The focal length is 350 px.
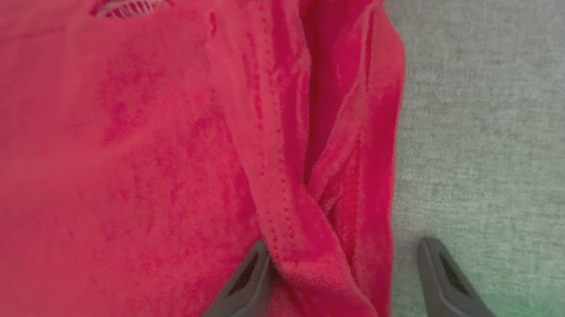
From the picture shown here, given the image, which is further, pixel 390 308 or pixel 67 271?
pixel 67 271

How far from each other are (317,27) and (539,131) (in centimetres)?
7.1

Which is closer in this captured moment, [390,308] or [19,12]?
[390,308]

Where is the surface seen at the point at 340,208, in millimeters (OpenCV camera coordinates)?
(17, 15, 99)

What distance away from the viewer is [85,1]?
0.450ft

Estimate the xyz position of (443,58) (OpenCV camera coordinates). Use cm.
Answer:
(4.9, -3.1, 10.3)

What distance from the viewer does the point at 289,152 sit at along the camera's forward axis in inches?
3.72

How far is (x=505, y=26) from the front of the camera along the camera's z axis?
0.329ft

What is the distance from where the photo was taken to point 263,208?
95 mm

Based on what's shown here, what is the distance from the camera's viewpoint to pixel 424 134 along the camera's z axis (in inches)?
3.88

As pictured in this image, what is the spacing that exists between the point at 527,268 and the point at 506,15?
7.7 cm

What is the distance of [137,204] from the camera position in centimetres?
11.8

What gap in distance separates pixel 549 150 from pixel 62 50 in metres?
0.164

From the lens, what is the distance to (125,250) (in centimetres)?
11.6

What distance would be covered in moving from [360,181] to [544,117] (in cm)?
5.7

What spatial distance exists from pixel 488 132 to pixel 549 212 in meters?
0.028

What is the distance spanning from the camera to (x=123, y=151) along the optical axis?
0.403 feet

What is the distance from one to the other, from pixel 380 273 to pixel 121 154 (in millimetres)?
91

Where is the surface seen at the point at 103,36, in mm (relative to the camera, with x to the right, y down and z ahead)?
(-60, -42, 132)

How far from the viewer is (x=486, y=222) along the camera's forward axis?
8.9cm

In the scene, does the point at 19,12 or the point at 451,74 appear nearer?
the point at 451,74
